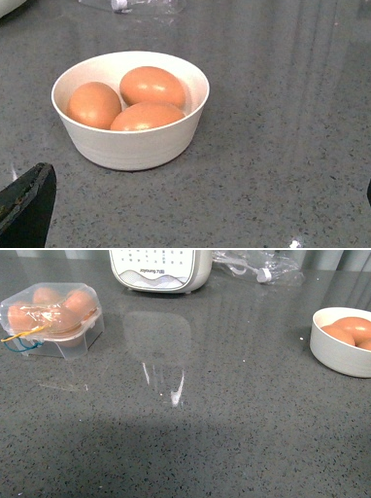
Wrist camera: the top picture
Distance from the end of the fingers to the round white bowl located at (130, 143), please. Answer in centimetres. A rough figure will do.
16 cm, roughly.
